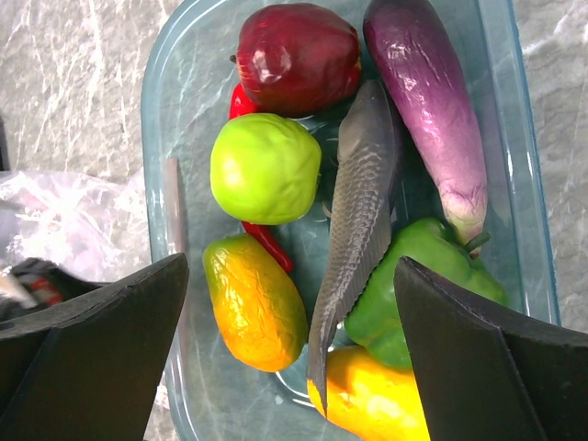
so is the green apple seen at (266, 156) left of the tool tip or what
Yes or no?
Yes.
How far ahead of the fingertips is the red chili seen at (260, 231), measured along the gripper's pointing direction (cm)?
10.1 centimetres.
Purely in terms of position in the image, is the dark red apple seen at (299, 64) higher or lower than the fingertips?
Higher.
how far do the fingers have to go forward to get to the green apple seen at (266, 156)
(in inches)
3.5 inches.
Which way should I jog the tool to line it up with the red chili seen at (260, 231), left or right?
Left.
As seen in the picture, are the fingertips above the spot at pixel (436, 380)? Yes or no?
Yes.
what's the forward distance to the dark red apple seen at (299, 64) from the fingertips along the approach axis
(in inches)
5.4 inches.
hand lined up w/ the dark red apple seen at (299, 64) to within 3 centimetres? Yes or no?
Yes.
